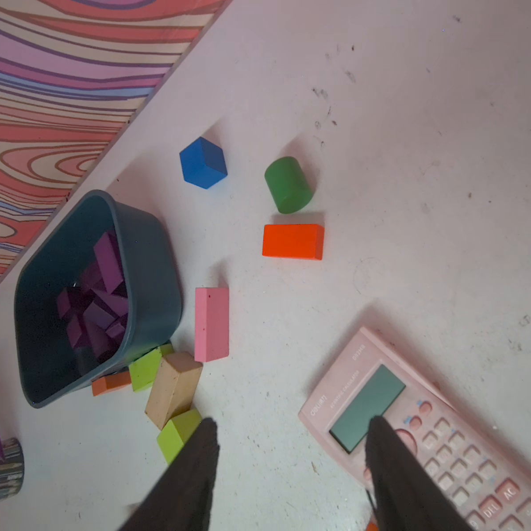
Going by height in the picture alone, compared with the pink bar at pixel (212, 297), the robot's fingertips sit lower.
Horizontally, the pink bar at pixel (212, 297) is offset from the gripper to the left.
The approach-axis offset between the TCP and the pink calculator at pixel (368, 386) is 3.2 inches.
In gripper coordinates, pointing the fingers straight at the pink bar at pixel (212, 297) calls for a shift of 2.9 inches left and 2.2 inches down.
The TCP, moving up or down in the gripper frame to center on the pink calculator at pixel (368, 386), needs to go 2.7 inches down.
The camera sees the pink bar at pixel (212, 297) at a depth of 10.6 inches.
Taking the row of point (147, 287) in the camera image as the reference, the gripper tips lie below it.
